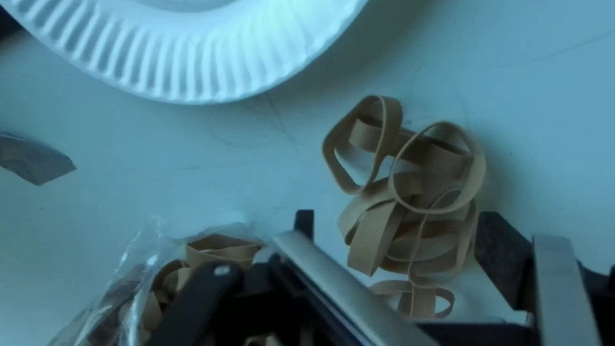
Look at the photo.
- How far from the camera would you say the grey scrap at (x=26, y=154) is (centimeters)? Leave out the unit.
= 28.5
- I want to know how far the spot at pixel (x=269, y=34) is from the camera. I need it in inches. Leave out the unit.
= 7.1
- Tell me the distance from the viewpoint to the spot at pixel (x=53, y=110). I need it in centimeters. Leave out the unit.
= 26.0
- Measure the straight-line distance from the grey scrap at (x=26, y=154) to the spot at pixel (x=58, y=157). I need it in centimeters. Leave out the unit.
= 2.7
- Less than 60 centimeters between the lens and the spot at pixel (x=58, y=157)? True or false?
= true
